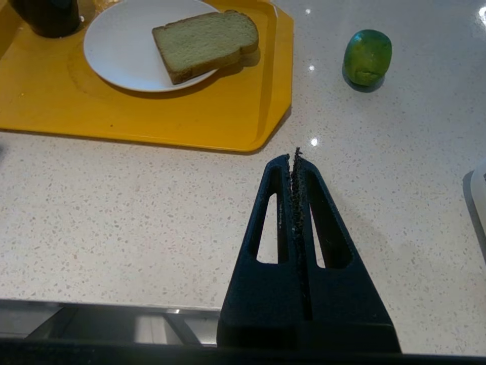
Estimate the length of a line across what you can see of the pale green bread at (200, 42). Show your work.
True size ≈ 13.2 cm
Edge pixels: (162, 57), (253, 23)
Size in the image = sqrt((253 - 162)^2 + (57 - 23)^2) = 97 px
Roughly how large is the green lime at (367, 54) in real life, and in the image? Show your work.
True size ≈ 7.2 cm
Edge pixels: (360, 84), (374, 30)
Size in the image = sqrt((374 - 360)^2 + (84 - 30)^2) = 56 px
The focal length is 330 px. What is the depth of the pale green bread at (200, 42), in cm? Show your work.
Distance from the camera = focal length * true size / size in the image = 330 * 13.2 / 97 = 44.9 cm
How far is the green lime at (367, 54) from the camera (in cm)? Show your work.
Distance from the camera = focal length * true size / size in the image = 330 * 7.2 / 56 = 42.4 cm
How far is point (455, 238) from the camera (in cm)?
36.3
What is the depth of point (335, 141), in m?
0.414
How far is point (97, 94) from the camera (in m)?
0.417
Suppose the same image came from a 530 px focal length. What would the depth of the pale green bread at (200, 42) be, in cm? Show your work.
Distance from the camera = focal length * true size / size in the image = 530 * 13.2 / 97 = 72.1 cm
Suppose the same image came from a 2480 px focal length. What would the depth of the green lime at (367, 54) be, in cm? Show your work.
Distance from the camera = focal length * true size / size in the image = 2480 * 7.2 / 56 = 318.9 cm
